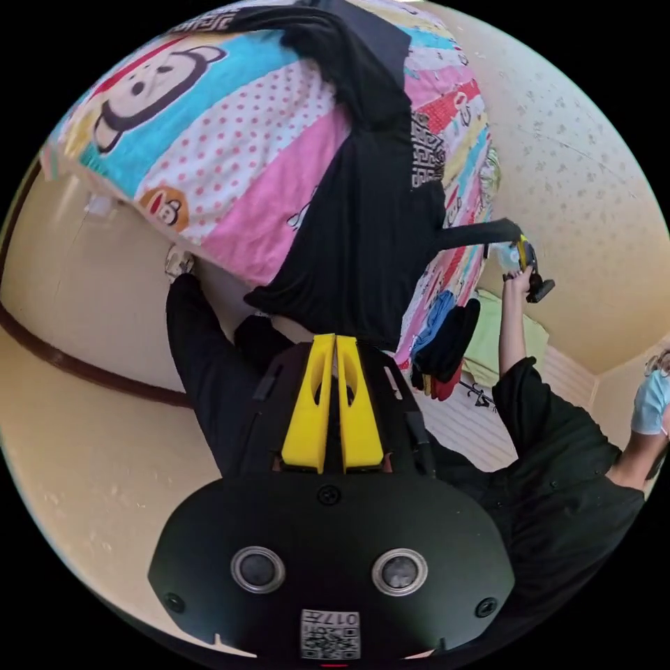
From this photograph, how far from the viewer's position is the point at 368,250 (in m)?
0.30

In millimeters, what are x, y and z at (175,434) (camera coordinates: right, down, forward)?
(-582, 332, 516)

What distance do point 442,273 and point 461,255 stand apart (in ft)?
0.80

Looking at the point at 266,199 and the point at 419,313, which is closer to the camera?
the point at 266,199

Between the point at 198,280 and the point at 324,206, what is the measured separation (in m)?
0.58

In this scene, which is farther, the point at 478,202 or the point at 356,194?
the point at 478,202

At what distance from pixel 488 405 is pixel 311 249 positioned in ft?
8.19

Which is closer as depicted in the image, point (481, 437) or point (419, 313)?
point (419, 313)

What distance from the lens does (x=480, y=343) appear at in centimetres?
180.4

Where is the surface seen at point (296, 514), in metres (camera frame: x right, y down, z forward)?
(-0.011, 0.047, 0.041)

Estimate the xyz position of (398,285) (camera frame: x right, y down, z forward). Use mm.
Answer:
(142, -131, 439)

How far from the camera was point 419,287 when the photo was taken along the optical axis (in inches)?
22.96

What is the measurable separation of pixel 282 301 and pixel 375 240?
0.615 ft

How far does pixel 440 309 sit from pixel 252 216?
72.6 centimetres

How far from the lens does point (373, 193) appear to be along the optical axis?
0.25m

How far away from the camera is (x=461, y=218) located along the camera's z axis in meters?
0.61

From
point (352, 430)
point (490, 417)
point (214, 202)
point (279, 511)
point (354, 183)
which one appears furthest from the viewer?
point (490, 417)

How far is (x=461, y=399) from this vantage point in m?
2.01

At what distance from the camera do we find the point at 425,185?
1.093 feet

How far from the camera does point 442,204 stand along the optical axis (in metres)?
0.40

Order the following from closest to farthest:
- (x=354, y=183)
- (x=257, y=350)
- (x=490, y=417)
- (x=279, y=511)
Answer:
(x=279, y=511) < (x=354, y=183) < (x=257, y=350) < (x=490, y=417)

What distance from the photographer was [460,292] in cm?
100.2

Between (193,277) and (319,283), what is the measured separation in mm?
545
